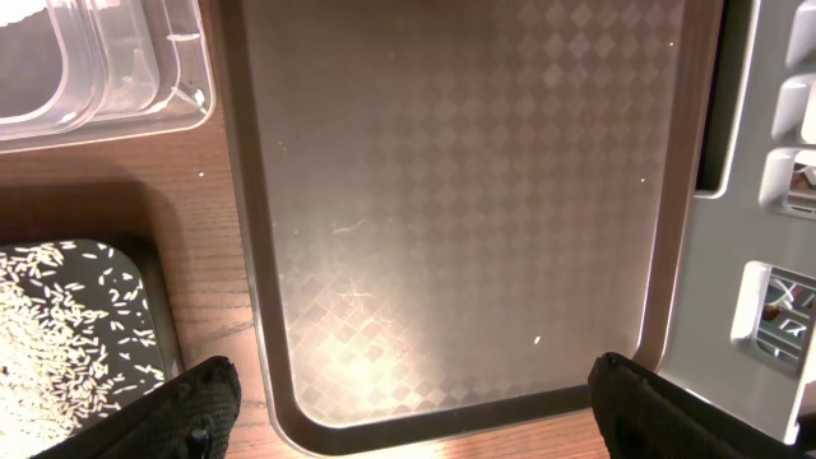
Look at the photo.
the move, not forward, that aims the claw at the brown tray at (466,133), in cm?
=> 3.4 right and 1.3 up
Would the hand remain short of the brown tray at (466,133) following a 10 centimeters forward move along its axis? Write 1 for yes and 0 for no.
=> 1
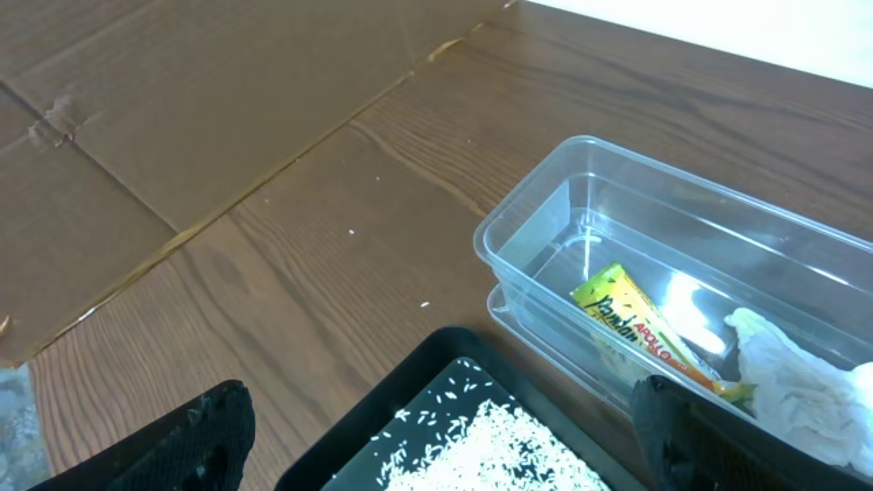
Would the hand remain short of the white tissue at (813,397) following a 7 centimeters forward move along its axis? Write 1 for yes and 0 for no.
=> 1
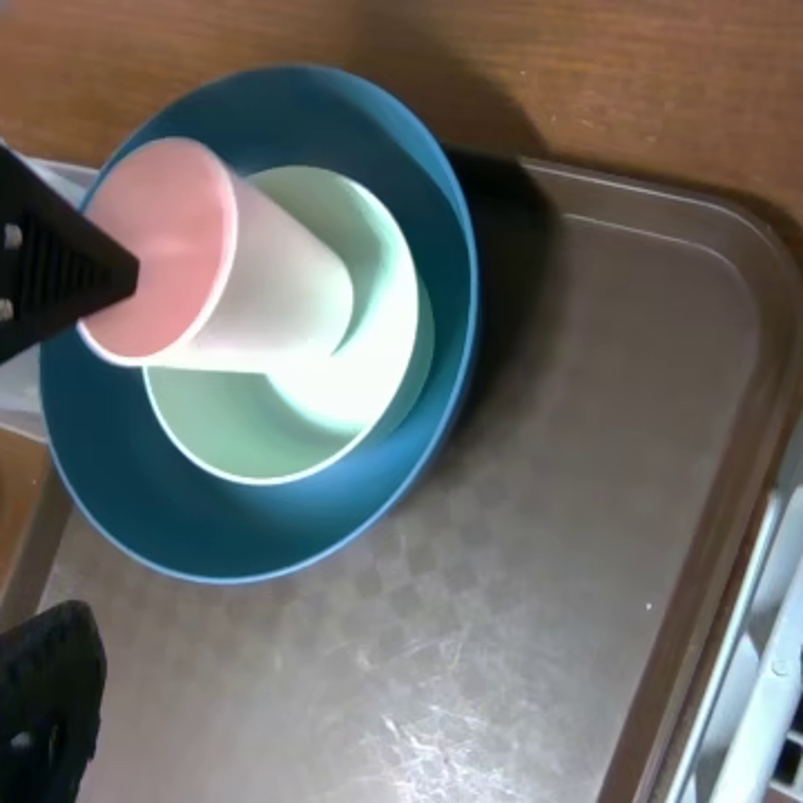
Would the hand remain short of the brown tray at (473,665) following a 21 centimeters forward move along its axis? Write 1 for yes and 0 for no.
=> 0
